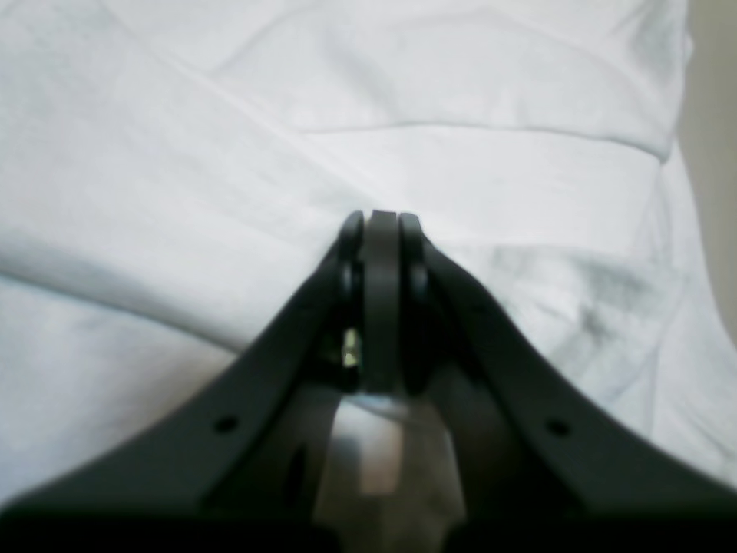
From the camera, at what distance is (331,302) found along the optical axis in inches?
3.37

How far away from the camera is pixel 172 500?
0.048 m

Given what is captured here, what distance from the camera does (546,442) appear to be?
5.4cm

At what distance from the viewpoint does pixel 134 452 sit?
5.5 cm

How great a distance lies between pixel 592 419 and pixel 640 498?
13 mm

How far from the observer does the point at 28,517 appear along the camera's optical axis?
0.135 ft

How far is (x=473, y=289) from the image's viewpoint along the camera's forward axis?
8.8 cm

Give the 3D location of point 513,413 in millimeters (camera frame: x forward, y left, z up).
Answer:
(59, -21, -19)

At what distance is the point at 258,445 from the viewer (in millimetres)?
57

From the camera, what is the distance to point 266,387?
66 mm

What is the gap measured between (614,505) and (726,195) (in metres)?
0.149

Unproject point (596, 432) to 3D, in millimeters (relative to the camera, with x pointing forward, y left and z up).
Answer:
(55, -31, -21)

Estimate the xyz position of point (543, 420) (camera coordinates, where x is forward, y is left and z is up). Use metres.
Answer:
(0.057, -0.025, -0.020)

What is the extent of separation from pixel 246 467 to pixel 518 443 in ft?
0.119

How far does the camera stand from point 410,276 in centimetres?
9.4

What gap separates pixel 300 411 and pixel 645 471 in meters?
0.050
